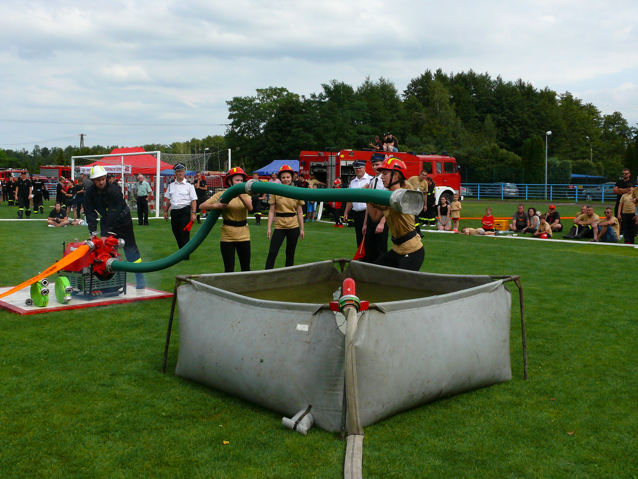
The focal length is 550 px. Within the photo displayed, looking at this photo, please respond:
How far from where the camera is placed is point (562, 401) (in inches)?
169

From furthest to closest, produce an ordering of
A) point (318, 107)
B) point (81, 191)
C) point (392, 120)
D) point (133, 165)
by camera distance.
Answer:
point (392, 120) → point (318, 107) → point (133, 165) → point (81, 191)

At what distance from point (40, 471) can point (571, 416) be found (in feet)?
11.6

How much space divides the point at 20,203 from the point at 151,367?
22.9 m

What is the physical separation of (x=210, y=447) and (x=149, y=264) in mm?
3001

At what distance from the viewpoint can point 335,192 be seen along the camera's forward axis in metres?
3.93

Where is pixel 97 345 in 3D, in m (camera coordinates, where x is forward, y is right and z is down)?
(5.61, -2.25, 1.08)

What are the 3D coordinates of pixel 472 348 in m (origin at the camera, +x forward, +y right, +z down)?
(4.25, 1.19, 0.84)

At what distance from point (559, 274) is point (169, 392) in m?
7.96

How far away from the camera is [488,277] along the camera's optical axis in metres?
4.96

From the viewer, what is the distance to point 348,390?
347cm

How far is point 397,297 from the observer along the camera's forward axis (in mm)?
5598

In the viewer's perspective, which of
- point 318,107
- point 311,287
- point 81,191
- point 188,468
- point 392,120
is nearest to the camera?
point 188,468

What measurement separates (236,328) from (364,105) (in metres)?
66.3

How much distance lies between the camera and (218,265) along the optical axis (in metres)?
11.0

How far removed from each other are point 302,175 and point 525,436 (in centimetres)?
2075

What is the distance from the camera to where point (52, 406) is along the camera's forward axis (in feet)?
13.4

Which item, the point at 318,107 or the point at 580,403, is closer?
the point at 580,403

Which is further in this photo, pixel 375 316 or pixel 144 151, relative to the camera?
pixel 144 151

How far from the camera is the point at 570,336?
19.9 feet

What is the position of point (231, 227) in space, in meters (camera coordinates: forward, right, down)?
(7.33, -1.17, -0.16)

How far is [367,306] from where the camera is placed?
357cm

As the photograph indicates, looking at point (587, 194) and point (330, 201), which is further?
point (587, 194)
